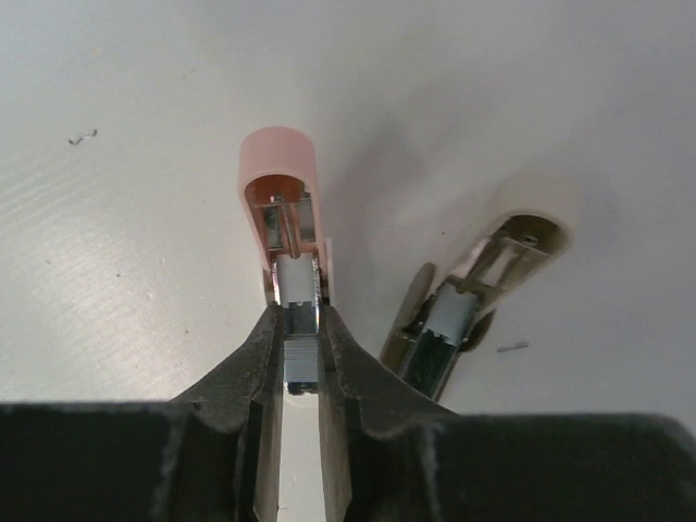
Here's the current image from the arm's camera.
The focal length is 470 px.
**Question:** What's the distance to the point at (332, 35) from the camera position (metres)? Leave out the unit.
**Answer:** 0.188

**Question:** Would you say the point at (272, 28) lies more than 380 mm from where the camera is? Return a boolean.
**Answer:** False

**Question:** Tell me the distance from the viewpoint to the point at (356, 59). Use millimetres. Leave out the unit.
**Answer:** 188

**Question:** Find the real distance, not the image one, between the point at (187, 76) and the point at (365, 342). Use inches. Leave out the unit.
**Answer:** 5.1

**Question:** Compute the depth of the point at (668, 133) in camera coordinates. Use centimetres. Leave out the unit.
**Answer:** 19.3

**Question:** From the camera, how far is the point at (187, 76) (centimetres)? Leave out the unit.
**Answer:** 18.6

